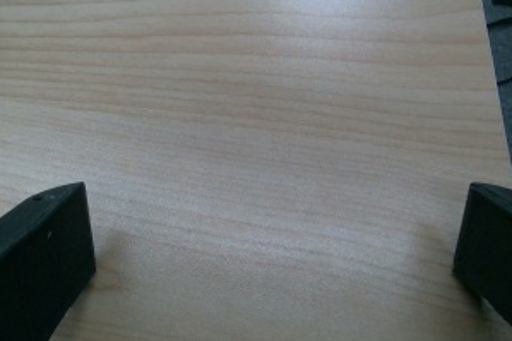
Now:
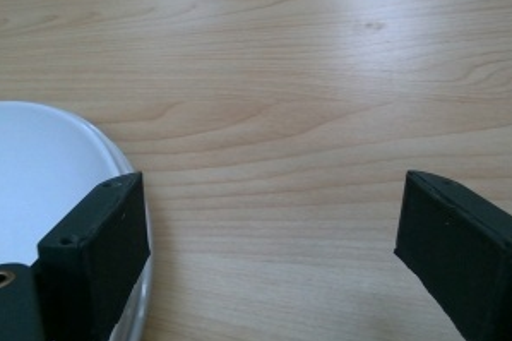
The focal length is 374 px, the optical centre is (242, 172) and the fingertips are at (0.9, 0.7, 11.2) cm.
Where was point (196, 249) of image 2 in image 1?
out of view
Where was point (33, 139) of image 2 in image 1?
out of view
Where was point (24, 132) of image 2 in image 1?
out of view
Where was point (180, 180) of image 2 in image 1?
out of view
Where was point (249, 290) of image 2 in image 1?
[42, 137]
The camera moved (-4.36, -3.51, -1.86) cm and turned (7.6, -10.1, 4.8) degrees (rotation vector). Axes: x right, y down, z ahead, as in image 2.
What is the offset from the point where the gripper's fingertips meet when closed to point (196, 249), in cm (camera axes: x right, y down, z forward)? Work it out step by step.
Same point in image 1: out of view, so can't triangulate
Depth ≈ 15.4 cm
Right of the camera = (x - centre x) * depth / focal length = (196 - 242) * 15.4 / 374 = -1.9 cm
Down from the camera = (y - centre y) * depth / focal length = (249 - 172) * 15.4 / 374 = 3.2 cm
From the fingertips = (right, down, depth) - fingertips = (-1.9, 3.2, 15.4) - (0.9, 0.7, 11.2) = (-2.8, 2.5, 4.2) cm
Between the fingers? no
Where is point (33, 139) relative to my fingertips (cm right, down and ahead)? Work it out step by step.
Same point in image 1: out of view, so can't triangulate
Depth ≈ 19.3 cm
Right of the camera = (x - centre x) * depth / focal length = (33 - 242) * 19.3 / 374 = -10.8 cm
Down from the camera = (y - centre y) * depth / focal length = (139 - 172) * 19.3 / 374 = -1.7 cm
From the fingertips = (right, down, depth) - fingertips = (-10.8, -1.7, 19.3) - (0.9, 0.7, 11.2) = (-11.7, -2.4, 8.1) cm
Between the fingers? no
